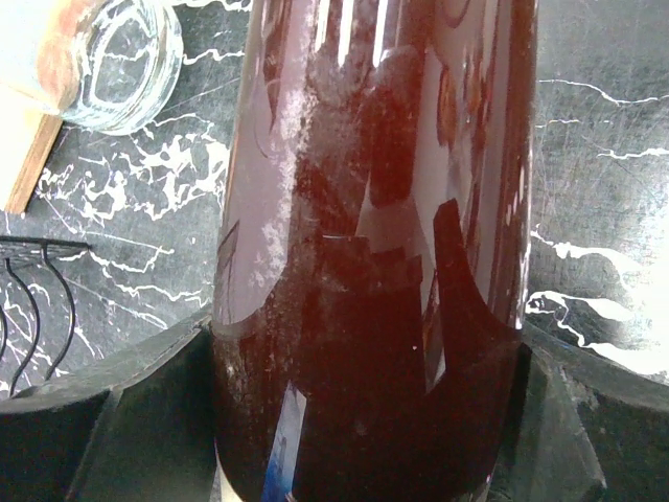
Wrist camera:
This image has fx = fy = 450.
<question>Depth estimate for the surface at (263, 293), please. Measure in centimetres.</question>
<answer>Around 8.0 centimeters.</answer>
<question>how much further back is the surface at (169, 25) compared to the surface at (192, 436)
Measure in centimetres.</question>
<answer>16.4 centimeters farther.</answer>
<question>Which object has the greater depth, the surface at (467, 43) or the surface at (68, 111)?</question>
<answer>The surface at (68, 111), it's more distant.</answer>
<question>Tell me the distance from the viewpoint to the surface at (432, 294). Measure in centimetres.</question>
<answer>Roughly 7.3 centimeters from the viewpoint.</answer>
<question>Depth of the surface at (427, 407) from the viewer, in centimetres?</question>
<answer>Its depth is about 7.9 centimeters.</answer>
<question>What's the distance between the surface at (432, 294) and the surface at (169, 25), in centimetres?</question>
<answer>Just about 27.1 centimeters.</answer>
